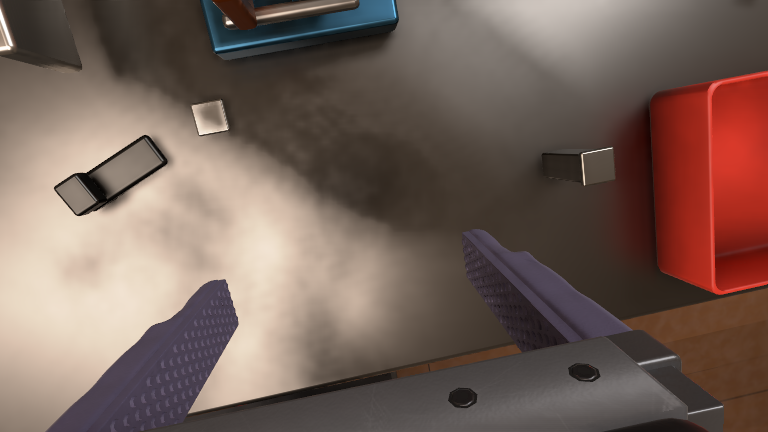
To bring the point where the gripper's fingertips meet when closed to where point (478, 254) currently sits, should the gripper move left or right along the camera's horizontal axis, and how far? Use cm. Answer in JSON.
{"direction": "right", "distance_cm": 5.5}

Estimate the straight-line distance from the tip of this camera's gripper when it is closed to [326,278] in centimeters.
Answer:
16.7

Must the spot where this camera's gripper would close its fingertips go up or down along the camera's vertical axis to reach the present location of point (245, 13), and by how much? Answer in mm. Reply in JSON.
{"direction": "up", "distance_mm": 147}

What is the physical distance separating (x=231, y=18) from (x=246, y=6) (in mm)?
12

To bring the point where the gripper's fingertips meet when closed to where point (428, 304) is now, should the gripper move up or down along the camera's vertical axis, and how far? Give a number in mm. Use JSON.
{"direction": "down", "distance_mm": 52}

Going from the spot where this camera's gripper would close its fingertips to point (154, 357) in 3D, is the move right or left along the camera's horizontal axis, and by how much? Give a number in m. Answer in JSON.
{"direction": "left", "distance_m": 0.054}

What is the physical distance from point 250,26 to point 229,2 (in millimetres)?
42

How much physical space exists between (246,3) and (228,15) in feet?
0.042

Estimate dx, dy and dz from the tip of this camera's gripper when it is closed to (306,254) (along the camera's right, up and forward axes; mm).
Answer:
(-52, -4, 156)

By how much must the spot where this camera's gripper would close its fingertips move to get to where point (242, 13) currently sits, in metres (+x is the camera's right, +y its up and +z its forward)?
(-0.065, 0.146, 0.040)

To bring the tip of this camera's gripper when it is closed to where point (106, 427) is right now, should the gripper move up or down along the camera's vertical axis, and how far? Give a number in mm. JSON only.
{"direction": "down", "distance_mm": 21}

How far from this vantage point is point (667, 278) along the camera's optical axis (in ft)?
1.231

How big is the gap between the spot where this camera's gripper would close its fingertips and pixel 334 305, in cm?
17.7

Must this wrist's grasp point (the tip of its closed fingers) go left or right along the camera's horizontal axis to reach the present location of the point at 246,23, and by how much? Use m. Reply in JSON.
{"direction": "left", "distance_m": 0.069}

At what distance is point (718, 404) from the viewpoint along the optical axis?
6.7 centimetres

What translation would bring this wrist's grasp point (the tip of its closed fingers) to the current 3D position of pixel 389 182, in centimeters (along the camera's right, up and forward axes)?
(2.1, 5.8, 15.1)

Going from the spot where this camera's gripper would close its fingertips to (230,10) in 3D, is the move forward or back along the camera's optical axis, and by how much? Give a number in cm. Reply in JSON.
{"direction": "forward", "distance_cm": 3.2}

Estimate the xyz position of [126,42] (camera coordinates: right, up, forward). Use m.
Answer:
(-0.198, 0.133, 0.297)

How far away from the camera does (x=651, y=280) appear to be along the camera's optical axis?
374 mm

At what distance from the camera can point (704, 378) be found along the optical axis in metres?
1.363
